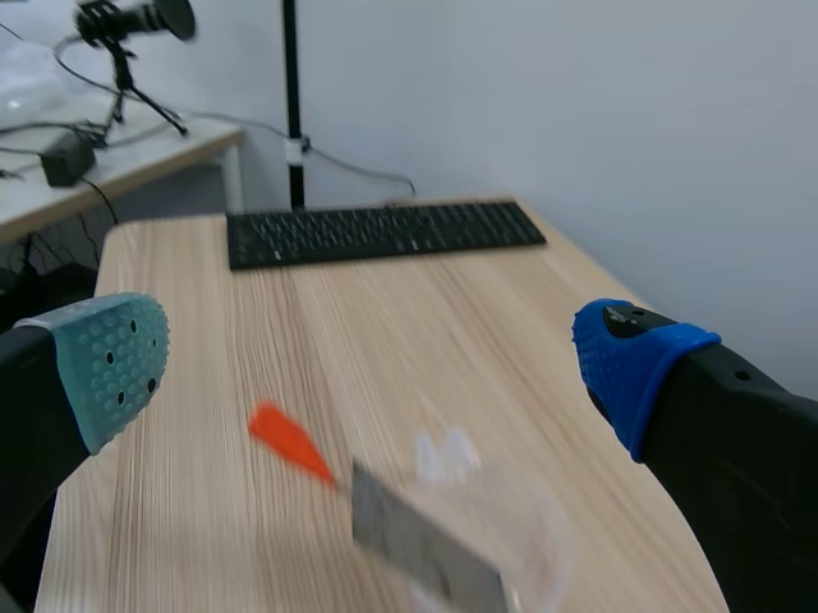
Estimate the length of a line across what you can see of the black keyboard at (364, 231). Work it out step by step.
True size ~ 40.6 cm
Endpoints: (228, 243), (527, 218)
Apparent size = sqrt((527 - 228)**2 + (243 - 218)**2) = 300 px
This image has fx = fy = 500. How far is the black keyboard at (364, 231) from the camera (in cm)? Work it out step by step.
Distance = focal length * true size / apparent size = 500 * 40.6 / 300 = 67.7 cm
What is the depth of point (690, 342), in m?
0.08
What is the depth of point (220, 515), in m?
0.34
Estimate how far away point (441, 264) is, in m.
0.63
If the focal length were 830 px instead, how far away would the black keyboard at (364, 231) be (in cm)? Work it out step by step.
Distance = focal length * true size / apparent size = 830 * 40.6 / 300 = 112.3 cm
